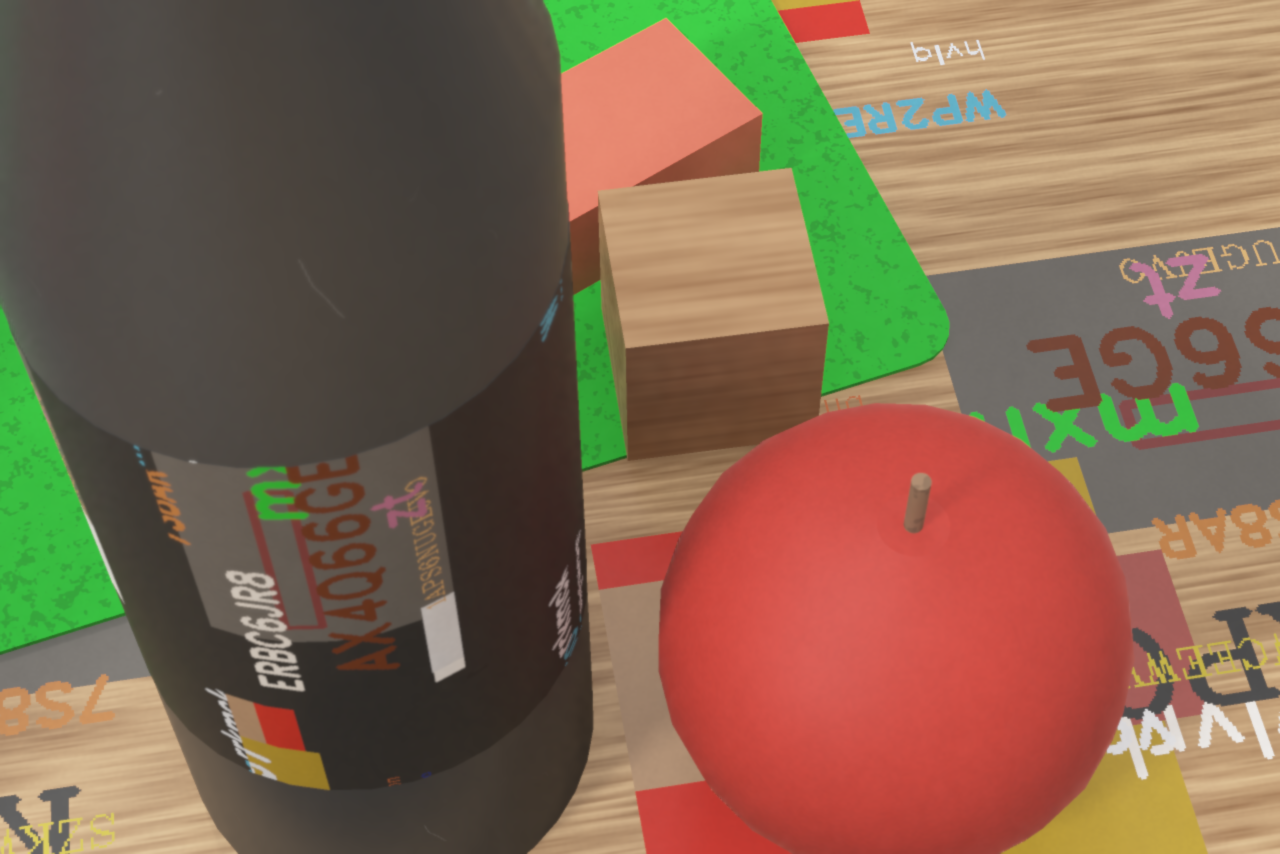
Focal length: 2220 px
Query: Give me the direct distance from the point at 560,115 to the cube at 710,312. Use a full sentence.
Result: A straight line from the point at 560,115 to the cube at 710,312 would be 11.8 centimeters long.
Query: Estimate the distance from the camera to the point at 1023,37. Tell me briefly.
Result: The camera depth at the point at 1023,37 is 40.6 centimeters.
Query: Looking at this photo, what's the depth of the cube at 710,312? Use a full sentence.
Result: The range from the camera to the cube at 710,312 is 33.2 centimeters.
Query: Tell me the distance between the camera and the point at 518,151. Use a full sentence.
Result: Measured from the camera, the point at 518,151 is 20.6 centimeters away.
Query: What's the depth of the point at 560,115 in this frame? Use a full sentence.
Result: The z-distance from the camera to the point at 560,115 is 21.6 centimeters.
Query: Quick check: how far is the point at 1023,37 from the point at 843,400? Use a full sentence.
Result: As the crow flies, the point at 1023,37 to the point at 843,400 is 8.9 centimeters.
Query: how far away is the point at 843,400 from the camera in this shot
Use a full sentence.
Result: Along the camera's viewing axis, the point at 843,400 is 36.1 centimeters out.
Query: How much distance separates the camera from the point at 843,654? Use a full sentence.
Result: The range from the camera to the point at 843,654 is 27.4 centimeters.
